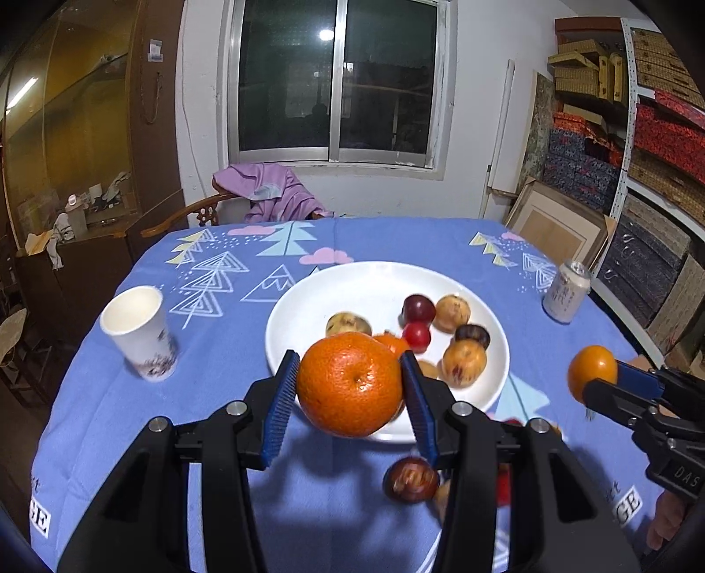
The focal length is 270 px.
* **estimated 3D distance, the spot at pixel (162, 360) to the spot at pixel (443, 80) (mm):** 1628
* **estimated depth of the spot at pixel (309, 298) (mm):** 329
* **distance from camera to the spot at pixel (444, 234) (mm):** 551
